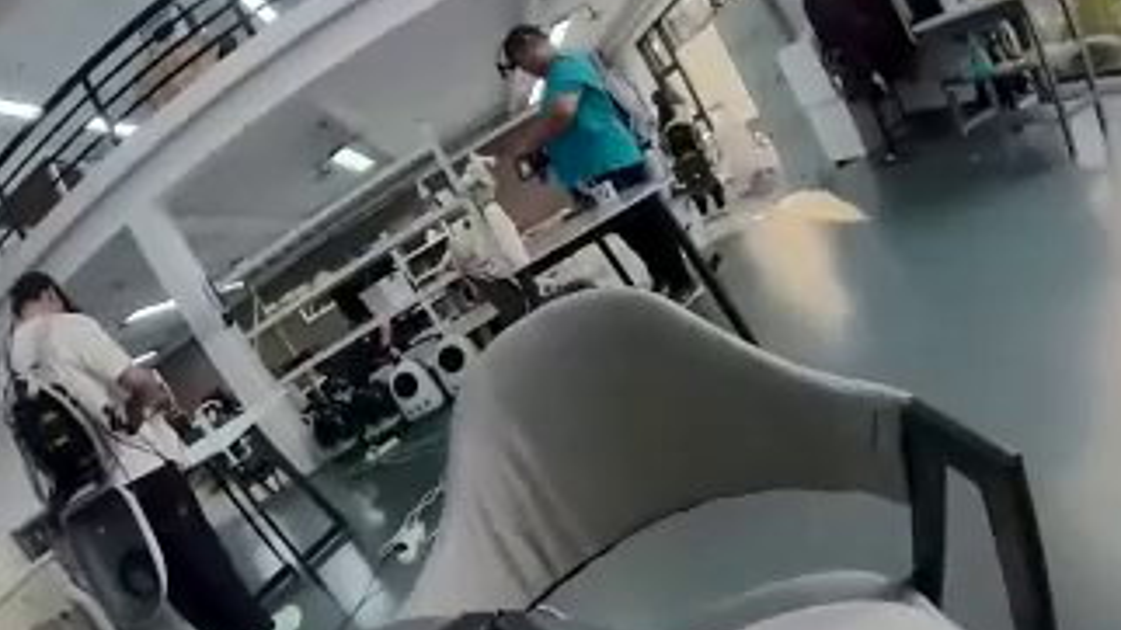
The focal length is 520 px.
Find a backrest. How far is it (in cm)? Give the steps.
Position in the image: (610, 415)
Opposite edges: (596, 292), (660, 516)
Span in pixels = √((660 - 596)² + (516 - 292)²) = 233 px
Physical span ≈ 25.6 cm
Distance from the camera = focal length × physical span / span in pixels = 520 × 25.6 / 233 = 57.1 cm
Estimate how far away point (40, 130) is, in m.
3.215
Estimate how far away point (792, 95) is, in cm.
365.5
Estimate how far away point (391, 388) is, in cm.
345.4
